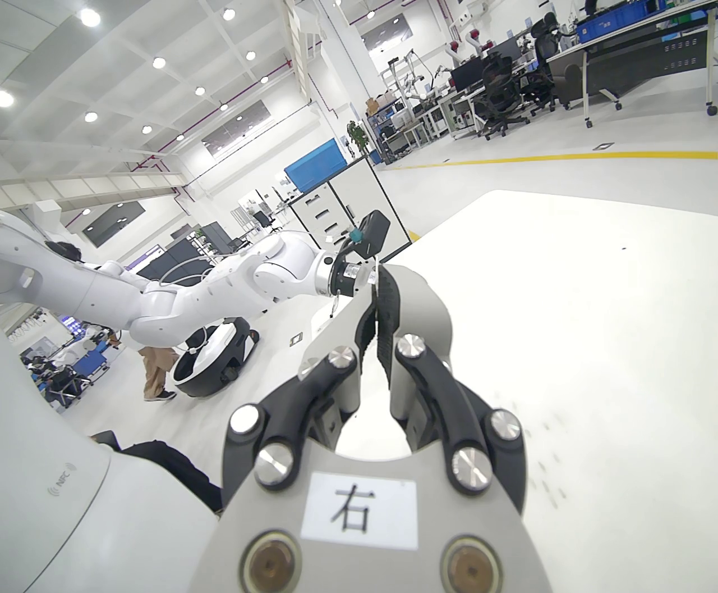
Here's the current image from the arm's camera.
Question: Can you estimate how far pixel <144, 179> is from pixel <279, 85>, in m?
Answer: 3.71 meters

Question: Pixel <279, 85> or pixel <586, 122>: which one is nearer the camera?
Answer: pixel <586, 122>

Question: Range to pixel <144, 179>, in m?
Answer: 5.59 meters

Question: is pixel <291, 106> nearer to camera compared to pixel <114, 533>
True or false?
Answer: false

